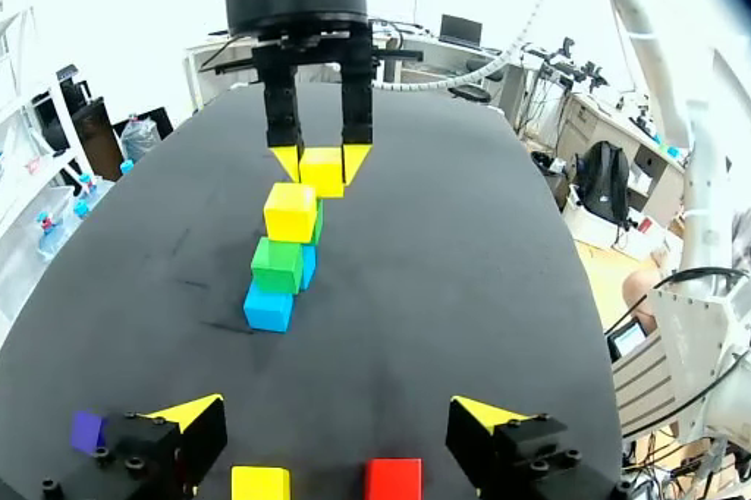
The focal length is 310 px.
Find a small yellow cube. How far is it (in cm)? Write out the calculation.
Position in the image: (319, 167)
Edges: (299, 172), (342, 172)
Apparent span = 342 - 299 = 43 px
Physical span ~ 3.1 cm
Depth = focal length * physical span / apparent span = 310 * 3.1 / 43 = 22.3 cm
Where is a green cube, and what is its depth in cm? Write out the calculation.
Position in the image: (277, 260)
Edges: (251, 263), (301, 268)
Apparent span = sqrt((301 - 251)**2 + (268 - 263)**2) = 50 px
Physical span ~ 3.4 cm
Depth = focal length * physical span / apparent span = 310 * 3.4 / 50 = 21.1 cm
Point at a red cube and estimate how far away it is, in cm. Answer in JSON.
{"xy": [395, 480], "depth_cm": 14.8}
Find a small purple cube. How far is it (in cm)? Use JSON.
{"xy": [88, 424], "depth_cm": 15.3}
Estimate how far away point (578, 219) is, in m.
1.293
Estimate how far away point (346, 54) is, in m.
0.149
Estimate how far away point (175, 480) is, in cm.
6.4
